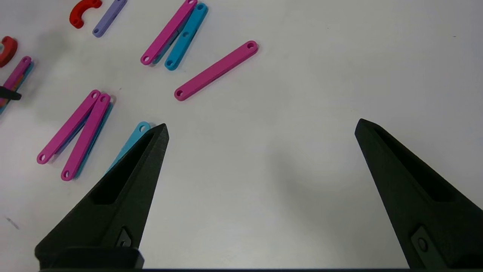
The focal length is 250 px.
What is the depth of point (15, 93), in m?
0.38
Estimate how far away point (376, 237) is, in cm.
22.1
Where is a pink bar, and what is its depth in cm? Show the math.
Location: (243, 52)
Opposite edges: (175, 98), (256, 43)
Apparent size = √((256 − 175)² + (98 − 43)²) = 98 px
Real size ≈ 12.8 cm
Distance = focal length × real size / apparent size = 250 × 12.8 / 98 = 32.7 cm
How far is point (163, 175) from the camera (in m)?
0.30
